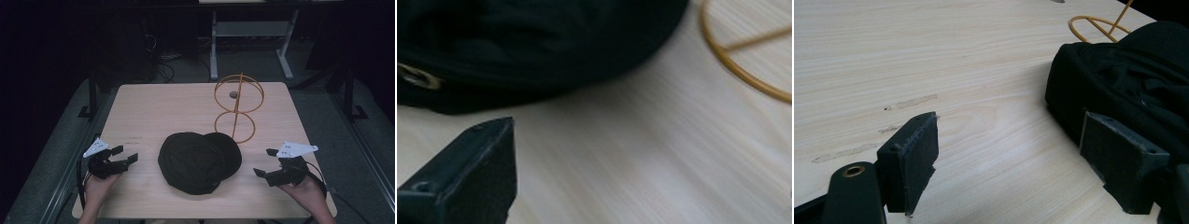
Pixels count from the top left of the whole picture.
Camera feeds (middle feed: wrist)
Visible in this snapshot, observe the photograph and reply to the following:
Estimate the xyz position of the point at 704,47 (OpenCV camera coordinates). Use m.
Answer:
(0.078, -0.046, 0.252)

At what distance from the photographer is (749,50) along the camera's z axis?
9.78 inches

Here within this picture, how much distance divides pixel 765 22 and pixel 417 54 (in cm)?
23.3

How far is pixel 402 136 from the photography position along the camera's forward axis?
22.0 centimetres

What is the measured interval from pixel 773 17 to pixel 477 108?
0.726ft

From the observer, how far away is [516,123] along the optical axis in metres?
0.222

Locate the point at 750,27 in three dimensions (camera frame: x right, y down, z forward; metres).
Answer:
(0.116, -0.063, 0.262)

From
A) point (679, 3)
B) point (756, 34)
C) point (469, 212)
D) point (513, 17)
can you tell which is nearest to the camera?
point (469, 212)

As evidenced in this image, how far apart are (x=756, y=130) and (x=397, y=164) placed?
0.675 ft

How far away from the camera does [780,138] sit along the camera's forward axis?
0.680 ft

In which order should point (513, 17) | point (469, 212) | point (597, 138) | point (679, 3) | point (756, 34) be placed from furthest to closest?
1. point (756, 34)
2. point (513, 17)
3. point (597, 138)
4. point (679, 3)
5. point (469, 212)

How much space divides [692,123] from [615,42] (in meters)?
0.067

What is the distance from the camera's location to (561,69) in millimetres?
185

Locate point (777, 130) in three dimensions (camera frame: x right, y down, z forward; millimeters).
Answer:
(110, 11, 210)

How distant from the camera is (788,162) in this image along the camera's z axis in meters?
0.198

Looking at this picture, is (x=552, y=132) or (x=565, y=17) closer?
(x=552, y=132)

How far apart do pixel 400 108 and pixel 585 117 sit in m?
0.114

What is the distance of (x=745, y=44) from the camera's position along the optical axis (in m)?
0.251

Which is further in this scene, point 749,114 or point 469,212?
point 749,114

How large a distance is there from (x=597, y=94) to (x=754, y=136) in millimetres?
99

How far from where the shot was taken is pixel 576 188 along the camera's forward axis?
0.196 metres

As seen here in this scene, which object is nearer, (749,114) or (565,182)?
(565,182)

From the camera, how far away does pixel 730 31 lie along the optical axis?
0.856ft
